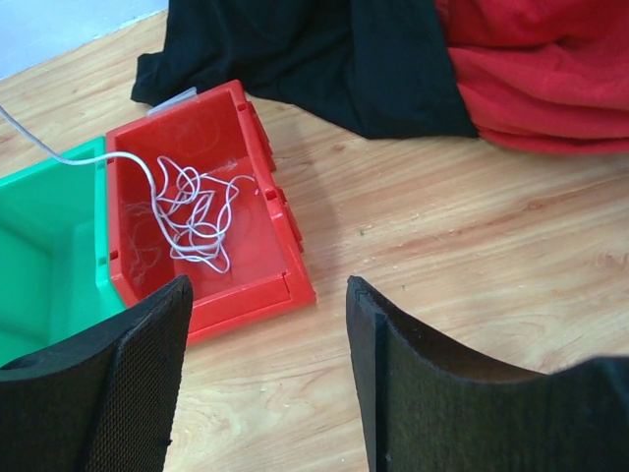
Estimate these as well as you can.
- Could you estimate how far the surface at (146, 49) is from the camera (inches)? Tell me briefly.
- Its depth is about 20.5 inches.
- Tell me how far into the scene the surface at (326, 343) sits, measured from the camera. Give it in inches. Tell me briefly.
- Roughly 11.7 inches.
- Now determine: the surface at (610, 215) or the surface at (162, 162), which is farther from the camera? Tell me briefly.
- That would be the surface at (162, 162).
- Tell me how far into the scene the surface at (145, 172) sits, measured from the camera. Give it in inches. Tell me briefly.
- Looks like 13.0 inches.
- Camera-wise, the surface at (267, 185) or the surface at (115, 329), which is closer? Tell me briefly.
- The surface at (115, 329).
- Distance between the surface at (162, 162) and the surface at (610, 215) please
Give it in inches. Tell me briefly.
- Approximately 13.3 inches.
